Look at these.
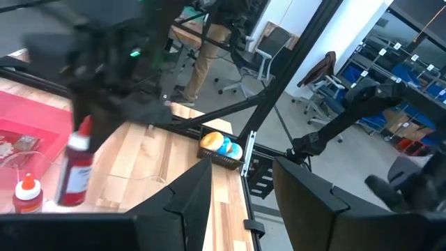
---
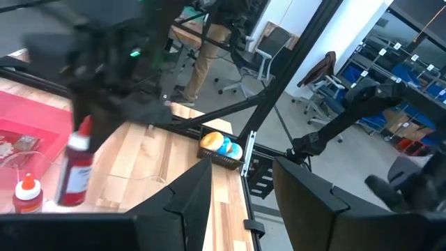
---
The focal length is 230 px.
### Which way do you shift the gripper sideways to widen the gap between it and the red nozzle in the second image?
right

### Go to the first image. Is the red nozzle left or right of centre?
left

